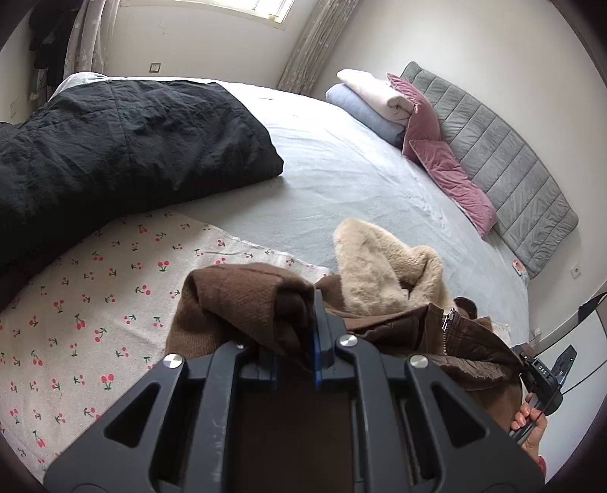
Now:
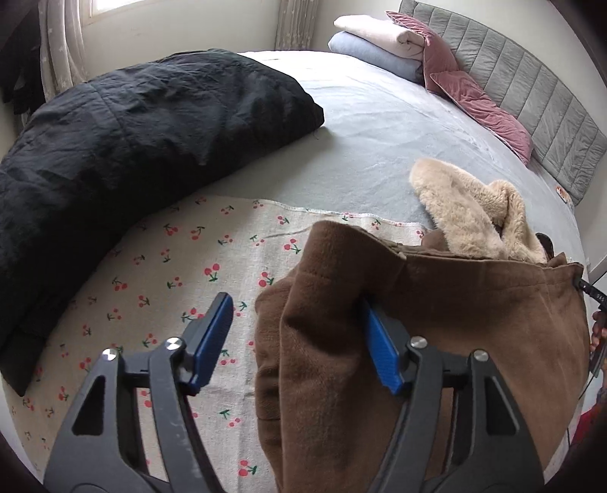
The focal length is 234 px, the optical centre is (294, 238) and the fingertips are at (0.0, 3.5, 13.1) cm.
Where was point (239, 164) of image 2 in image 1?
[202, 194]
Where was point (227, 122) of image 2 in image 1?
[201, 160]
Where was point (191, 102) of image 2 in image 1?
[180, 135]
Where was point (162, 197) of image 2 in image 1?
[143, 204]
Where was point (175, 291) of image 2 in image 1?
[135, 271]
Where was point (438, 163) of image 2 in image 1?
[361, 224]
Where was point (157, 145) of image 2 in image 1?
[148, 167]
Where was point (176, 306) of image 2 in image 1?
[133, 281]
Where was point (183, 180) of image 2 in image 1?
[159, 197]
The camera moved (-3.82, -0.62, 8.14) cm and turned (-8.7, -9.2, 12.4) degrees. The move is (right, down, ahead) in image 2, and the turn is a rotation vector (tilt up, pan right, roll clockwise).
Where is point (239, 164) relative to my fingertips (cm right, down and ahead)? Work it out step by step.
Same point in image 1: (202, 194)
Lens distortion: too large to triangulate
Estimated depth: about 24.5 cm
Right of the camera: about -6.1 cm
Down from the camera: about -8.2 cm
From the fingertips = (right, down, depth) - fingertips = (-6.1, -8.2, 24.5) - (0.0, 3.5, 13.1) = (-6.1, -11.7, 11.4) cm
Between the fingers? no
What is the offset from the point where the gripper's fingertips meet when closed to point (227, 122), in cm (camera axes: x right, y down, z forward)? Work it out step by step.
Same point in image 1: (201, 160)
Lens distortion: too large to triangulate
Estimated depth: about 22.6 cm
Right of the camera: about -7.3 cm
Down from the camera: about -12.7 cm
From the fingertips = (right, down, depth) - fingertips = (-7.3, -12.7, 22.6) - (0.0, 3.5, 13.1) = (-7.3, -16.2, 9.5) cm
Between the fingers? no
